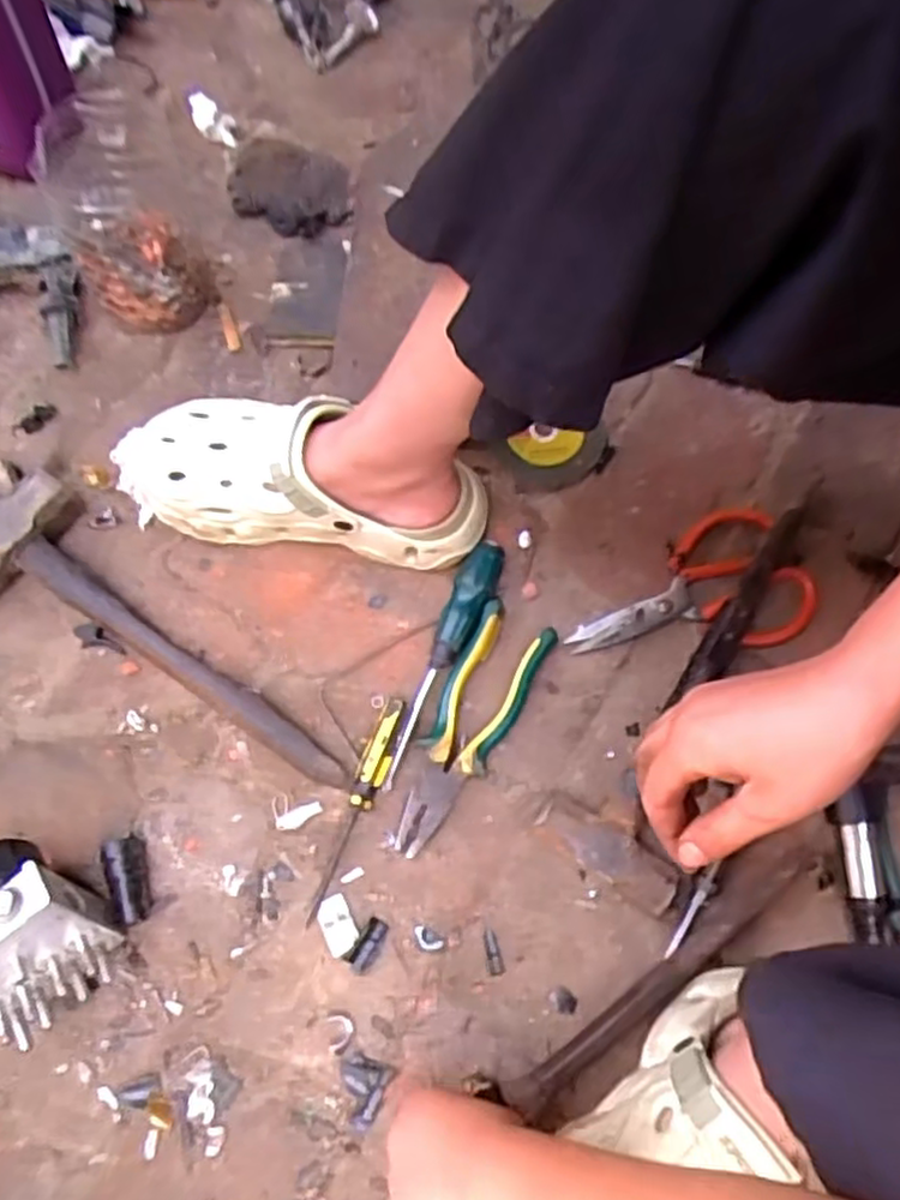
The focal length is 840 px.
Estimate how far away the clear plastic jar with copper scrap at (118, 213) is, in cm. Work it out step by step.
Opposite edges: (85, 78), (184, 330)
Physical span across the view ≈ 20.2 cm
Span in pixels = √((184 − 85)² + (330 − 78)²) = 271 px
Depth = focal length × physical span / span in pixels = 840 × 20.2 / 271 = 62.6 cm
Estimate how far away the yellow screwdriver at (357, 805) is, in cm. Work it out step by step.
Opposite edges: (389, 701), (314, 920)
Physical span across the view ≈ 16.2 cm
Span in pixels = √((389 − 314)² + (920 − 701)²) = 231 px
Depth = focal length × physical span / span in pixels = 840 × 16.2 / 231 = 58.9 cm
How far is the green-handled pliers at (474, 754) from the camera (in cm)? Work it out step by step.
Opposite edges: (551, 628), (404, 857)
Physical span across the view ≈ 19.5 cm
Span in pixels = √((551 − 404)² + (857 − 628)²) = 272 px
Depth = focal length × physical span / span in pixels = 840 × 19.5 / 272 = 60.2 cm
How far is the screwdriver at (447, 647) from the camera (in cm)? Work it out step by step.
Opposite edges: (487, 540), (391, 788)
Physical span across the view ≈ 19.4 cm
Span in pixels = √((487 − 391)² + (788 − 540)²) = 266 px
Depth = focal length × physical span / span in pixels = 840 × 19.4 / 266 = 61.3 cm
